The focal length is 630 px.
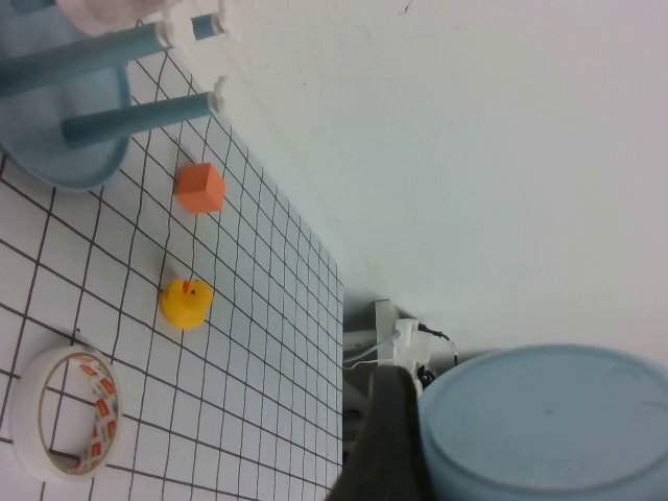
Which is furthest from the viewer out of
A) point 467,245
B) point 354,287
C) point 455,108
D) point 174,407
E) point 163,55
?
point 354,287

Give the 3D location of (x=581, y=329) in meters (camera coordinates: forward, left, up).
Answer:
(1.339, -0.512, -0.153)

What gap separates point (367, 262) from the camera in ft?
3.66

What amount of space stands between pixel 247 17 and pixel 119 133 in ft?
0.72

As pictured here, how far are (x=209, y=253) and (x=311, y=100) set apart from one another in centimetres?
21.9

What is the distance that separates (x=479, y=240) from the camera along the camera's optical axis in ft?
3.34

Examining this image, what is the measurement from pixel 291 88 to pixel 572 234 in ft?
1.69

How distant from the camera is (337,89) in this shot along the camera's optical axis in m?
0.72

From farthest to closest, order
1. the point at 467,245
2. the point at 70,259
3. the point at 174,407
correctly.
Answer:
the point at 467,245, the point at 174,407, the point at 70,259

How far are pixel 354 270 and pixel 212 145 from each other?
48.2 centimetres

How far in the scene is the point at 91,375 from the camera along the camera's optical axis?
47.0 cm

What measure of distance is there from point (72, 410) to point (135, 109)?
224 millimetres

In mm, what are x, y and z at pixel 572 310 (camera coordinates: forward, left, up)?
(1256, -462, -106)

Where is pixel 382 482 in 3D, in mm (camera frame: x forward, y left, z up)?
(84, -6, -30)

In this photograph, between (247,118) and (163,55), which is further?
(247,118)

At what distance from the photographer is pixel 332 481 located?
93.0cm

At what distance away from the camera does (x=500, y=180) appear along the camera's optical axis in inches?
34.08

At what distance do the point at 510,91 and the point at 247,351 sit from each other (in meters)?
0.42

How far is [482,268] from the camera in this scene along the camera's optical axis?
1.11 metres

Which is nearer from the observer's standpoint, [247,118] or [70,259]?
[70,259]

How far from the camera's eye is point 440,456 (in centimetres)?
9.6

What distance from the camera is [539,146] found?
0.80m

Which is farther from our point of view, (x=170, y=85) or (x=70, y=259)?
(x=170, y=85)
